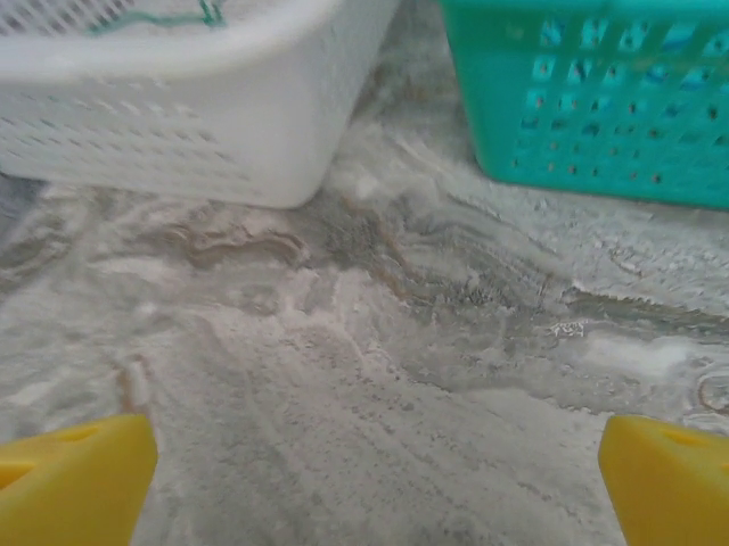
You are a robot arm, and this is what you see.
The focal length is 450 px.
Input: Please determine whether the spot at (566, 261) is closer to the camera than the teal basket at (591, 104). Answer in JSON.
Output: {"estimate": false}
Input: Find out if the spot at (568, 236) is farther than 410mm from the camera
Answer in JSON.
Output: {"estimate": false}
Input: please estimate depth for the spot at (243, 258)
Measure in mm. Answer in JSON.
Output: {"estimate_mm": 203}
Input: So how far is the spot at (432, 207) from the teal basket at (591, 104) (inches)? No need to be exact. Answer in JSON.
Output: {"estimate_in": 3}
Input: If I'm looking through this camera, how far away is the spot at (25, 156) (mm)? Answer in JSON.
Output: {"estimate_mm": 208}
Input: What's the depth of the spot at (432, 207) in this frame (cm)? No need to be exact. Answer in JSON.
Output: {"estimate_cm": 21}
